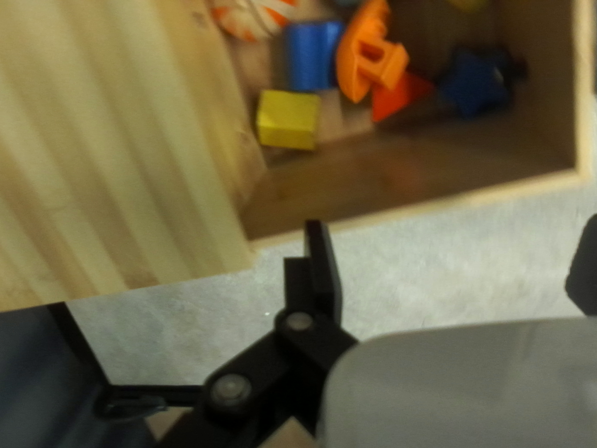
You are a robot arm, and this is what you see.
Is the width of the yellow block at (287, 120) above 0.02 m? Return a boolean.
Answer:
true
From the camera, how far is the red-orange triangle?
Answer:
0.30 m
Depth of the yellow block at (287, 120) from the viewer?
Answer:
0.30 m
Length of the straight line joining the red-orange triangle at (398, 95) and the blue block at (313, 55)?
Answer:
0.06 m
